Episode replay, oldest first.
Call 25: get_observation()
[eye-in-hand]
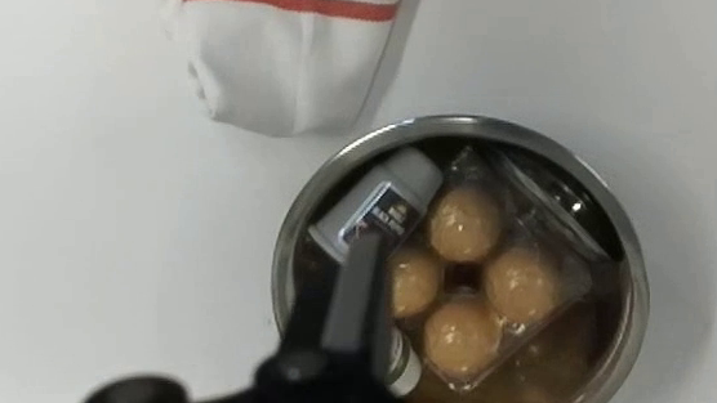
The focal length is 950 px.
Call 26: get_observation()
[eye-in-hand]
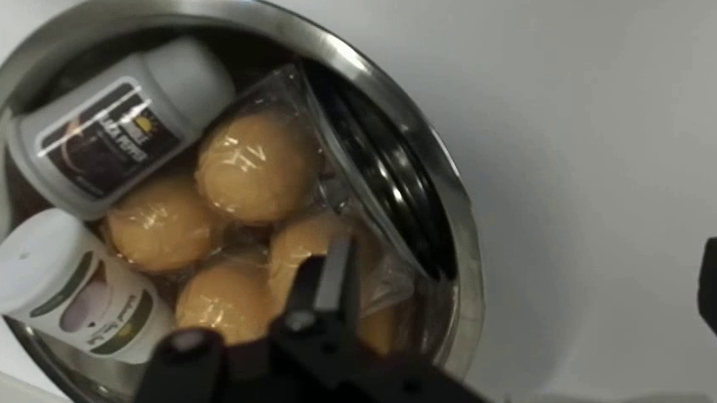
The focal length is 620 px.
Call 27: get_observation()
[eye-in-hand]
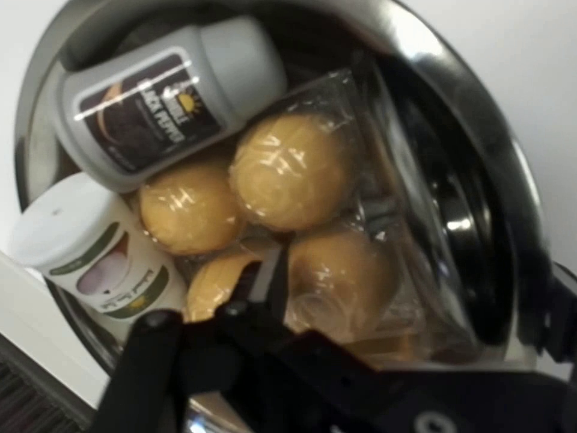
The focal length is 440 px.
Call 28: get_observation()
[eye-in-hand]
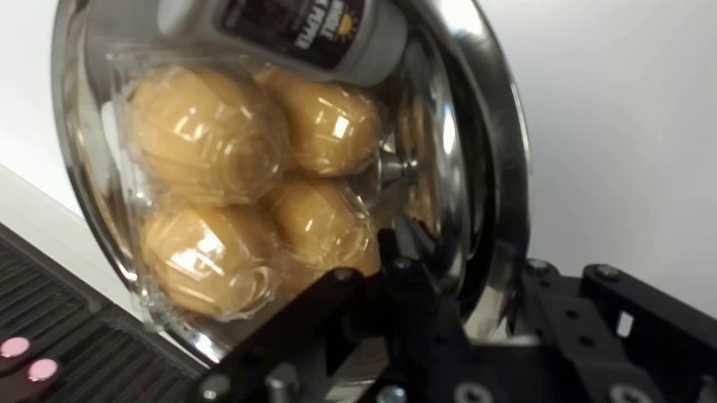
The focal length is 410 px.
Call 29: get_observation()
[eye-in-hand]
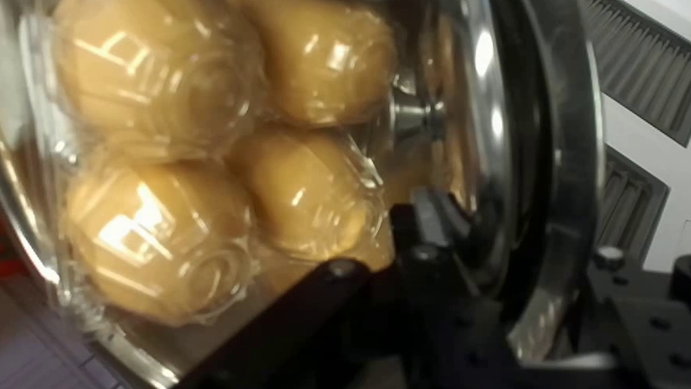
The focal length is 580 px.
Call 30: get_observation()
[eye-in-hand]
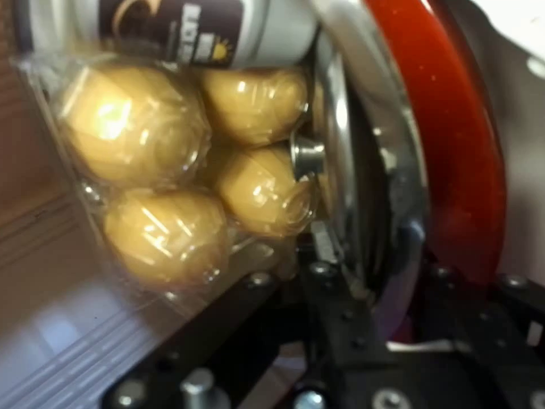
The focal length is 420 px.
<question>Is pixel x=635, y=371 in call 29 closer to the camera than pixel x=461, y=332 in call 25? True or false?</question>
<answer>True</answer>
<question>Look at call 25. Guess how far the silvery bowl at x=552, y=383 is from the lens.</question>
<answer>20.6 inches</answer>
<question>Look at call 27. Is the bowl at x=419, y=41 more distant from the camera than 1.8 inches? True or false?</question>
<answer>True</answer>
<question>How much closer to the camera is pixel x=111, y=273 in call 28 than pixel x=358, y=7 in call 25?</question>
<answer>7.4 inches</answer>
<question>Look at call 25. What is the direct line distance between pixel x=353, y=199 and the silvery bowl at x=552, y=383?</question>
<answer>6.0 inches</answer>
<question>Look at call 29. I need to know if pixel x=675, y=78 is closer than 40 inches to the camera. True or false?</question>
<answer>True</answer>
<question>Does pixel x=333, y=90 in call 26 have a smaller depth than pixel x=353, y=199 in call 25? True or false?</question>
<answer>True</answer>
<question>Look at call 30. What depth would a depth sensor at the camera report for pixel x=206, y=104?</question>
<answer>5.4 inches</answer>
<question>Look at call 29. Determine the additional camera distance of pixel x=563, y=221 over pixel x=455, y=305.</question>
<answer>0.8 inches</answer>
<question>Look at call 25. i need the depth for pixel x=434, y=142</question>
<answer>20.3 inches</answer>
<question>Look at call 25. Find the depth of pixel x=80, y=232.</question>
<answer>24.6 inches</answer>
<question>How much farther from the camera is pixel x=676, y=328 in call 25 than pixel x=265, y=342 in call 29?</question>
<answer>18.4 inches</answer>
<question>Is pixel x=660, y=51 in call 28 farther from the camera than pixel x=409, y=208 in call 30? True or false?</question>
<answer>True</answer>
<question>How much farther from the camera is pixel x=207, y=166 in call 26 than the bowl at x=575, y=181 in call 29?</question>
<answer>4.6 inches</answer>
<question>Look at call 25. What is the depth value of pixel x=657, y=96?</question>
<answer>20.7 inches</answer>
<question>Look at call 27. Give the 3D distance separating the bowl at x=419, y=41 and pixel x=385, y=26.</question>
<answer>0.4 inches</answer>
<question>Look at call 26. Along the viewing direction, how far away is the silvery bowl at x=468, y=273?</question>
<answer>8.4 inches</answer>
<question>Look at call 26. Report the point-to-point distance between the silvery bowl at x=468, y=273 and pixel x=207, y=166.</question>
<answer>4.1 inches</answer>
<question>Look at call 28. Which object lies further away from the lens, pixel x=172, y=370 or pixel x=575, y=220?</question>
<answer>Pixel x=172, y=370</answer>
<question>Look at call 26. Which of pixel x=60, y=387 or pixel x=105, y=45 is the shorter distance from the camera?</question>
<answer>Pixel x=105, y=45</answer>
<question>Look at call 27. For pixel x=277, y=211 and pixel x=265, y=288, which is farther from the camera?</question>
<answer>Pixel x=277, y=211</answer>
